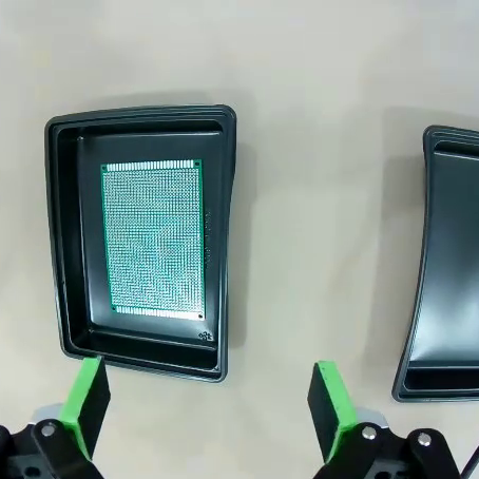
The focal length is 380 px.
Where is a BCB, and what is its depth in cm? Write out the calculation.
Pixel: (153, 237)
Endpoints: (151, 161), (155, 315)
Size in pixels = sqrt((155 - 151)**2 + (315 - 161)**2) = 154 px
True size ~ 12.0 cm
Depth = focal length * true size / size in pixels = 380 * 12.0 / 154 = 29.6 cm
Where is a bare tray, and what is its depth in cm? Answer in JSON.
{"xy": [473, 274], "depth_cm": 23.2}
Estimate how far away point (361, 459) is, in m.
0.08
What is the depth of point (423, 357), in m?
0.25
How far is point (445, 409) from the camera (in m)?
0.26
